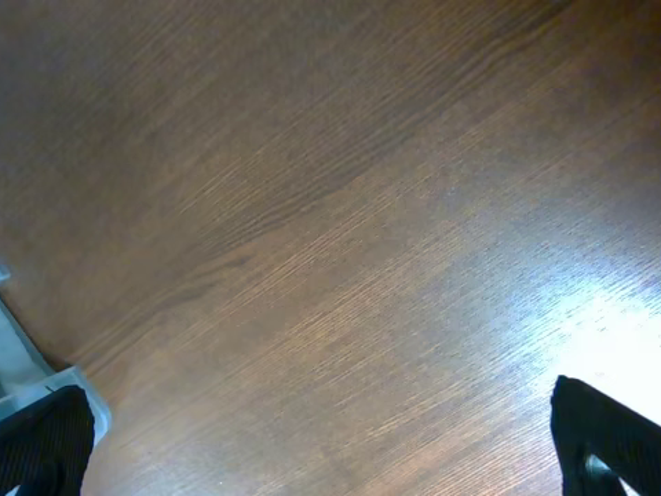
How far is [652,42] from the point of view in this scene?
33.0 centimetres

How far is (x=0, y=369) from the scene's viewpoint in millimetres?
356

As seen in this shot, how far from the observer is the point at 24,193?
1.261ft

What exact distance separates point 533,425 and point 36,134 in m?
0.491

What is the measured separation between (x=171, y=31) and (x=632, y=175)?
0.375m

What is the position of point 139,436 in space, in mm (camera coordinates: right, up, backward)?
(-179, -176, -407)

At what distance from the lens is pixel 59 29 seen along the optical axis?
1.187 ft

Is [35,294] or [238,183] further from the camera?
[35,294]

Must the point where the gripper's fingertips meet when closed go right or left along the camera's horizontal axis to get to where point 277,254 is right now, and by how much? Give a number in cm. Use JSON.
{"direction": "left", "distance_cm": 3.9}

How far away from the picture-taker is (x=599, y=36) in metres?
0.332

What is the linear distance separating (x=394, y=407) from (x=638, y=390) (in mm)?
190

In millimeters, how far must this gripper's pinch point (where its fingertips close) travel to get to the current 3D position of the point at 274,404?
316

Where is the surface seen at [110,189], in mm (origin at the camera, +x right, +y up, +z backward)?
(-192, 51, -377)

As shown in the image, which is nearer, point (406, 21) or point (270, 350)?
point (406, 21)

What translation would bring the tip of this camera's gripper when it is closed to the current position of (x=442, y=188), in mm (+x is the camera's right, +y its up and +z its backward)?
(93, 81, -260)

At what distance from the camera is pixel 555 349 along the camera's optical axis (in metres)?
0.364

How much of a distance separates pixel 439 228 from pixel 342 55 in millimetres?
155

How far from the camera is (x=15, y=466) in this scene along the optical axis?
0.227 feet

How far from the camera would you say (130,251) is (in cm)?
38.3

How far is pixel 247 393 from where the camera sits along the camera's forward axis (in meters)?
0.392

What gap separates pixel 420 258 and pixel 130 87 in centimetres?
28.0

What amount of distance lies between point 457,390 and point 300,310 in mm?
145

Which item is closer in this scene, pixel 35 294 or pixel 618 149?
pixel 618 149

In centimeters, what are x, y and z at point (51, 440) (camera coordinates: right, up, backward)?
(-5.1, -3.5, -7.8)

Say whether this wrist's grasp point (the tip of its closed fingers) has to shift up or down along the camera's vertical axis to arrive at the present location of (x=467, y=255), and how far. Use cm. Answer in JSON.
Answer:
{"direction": "up", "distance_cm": 2.8}
